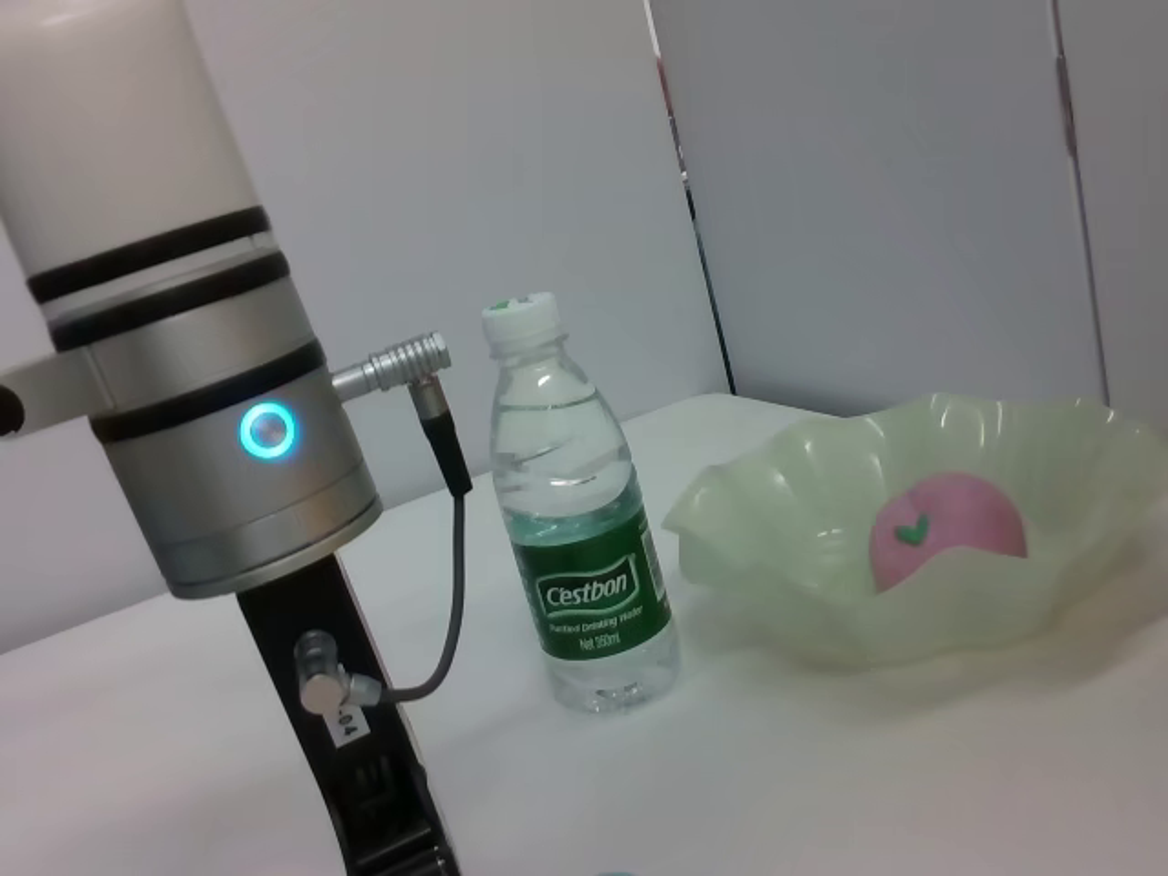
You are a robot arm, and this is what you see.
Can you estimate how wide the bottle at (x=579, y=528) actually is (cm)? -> 5.8 centimeters
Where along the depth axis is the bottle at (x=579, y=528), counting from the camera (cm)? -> 44.7 centimeters
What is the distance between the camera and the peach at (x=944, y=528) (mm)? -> 468 millimeters
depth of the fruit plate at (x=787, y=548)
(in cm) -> 55.4 centimeters
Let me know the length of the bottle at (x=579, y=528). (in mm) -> 178 millimeters
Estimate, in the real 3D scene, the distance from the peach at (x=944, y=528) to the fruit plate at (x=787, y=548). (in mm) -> 101 millimeters
